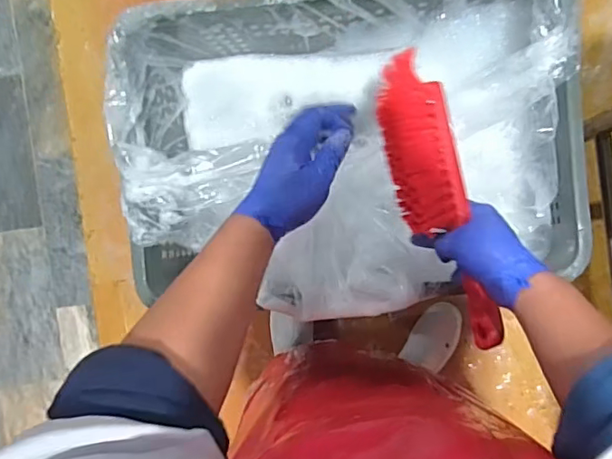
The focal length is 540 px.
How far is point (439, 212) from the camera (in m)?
0.499
